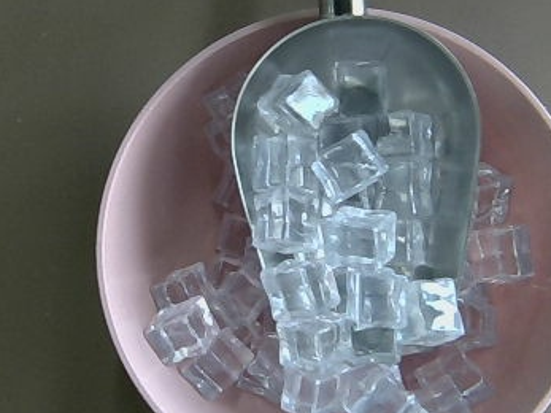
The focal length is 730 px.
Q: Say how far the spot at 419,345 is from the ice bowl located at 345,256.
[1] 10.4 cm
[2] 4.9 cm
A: [2] 4.9 cm
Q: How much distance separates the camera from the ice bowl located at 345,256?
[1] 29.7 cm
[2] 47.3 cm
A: [1] 29.7 cm
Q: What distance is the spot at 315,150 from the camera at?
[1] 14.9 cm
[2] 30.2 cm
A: [2] 30.2 cm
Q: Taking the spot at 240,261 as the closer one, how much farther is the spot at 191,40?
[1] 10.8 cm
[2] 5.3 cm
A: [2] 5.3 cm
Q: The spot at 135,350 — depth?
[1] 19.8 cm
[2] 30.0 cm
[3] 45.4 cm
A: [2] 30.0 cm
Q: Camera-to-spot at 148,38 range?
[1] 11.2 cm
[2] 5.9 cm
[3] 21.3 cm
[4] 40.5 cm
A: [4] 40.5 cm
